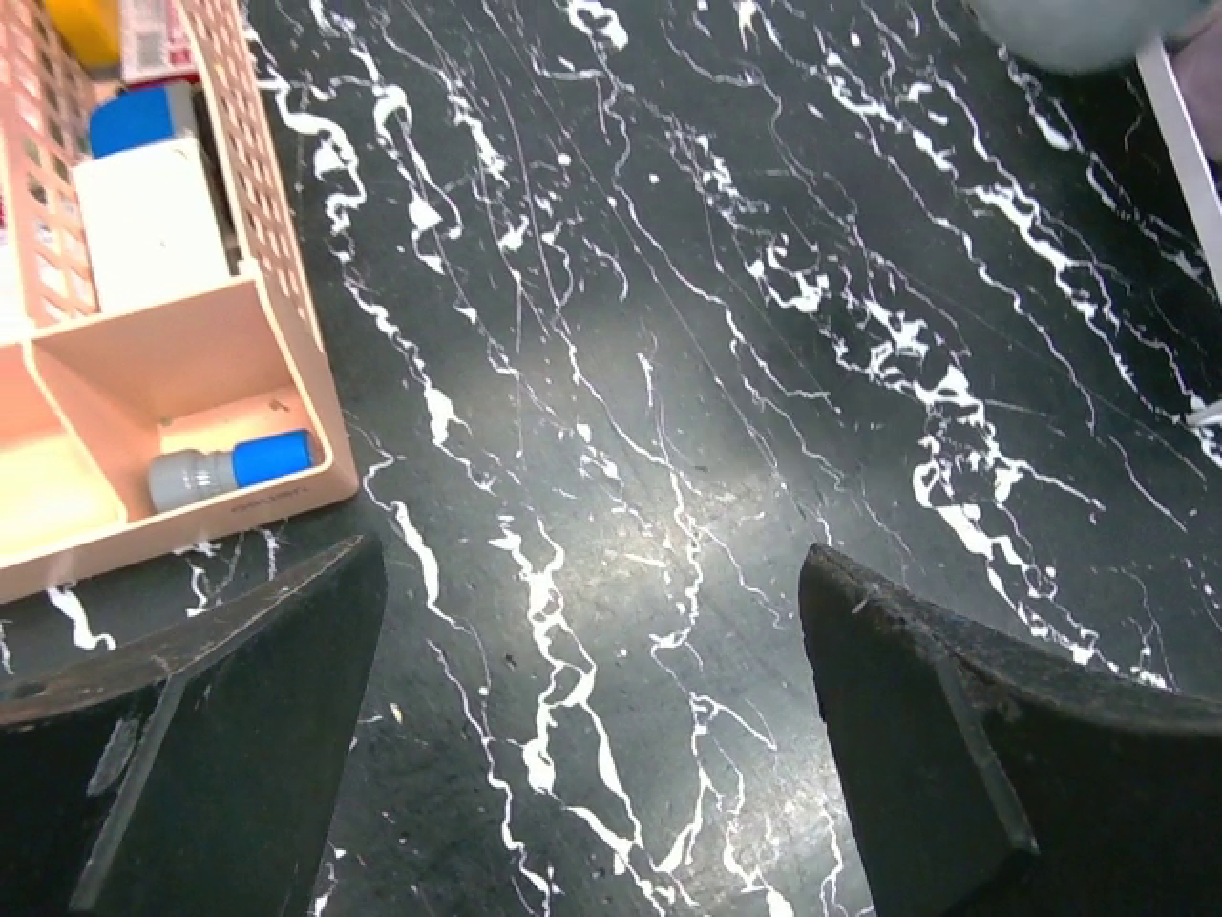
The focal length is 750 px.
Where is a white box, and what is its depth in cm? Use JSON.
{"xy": [146, 195], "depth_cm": 33.4}
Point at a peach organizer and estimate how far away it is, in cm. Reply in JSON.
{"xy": [218, 367], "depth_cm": 31.6}
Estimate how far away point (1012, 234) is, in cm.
39.2
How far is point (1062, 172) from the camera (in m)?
0.41
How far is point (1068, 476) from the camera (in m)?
0.35
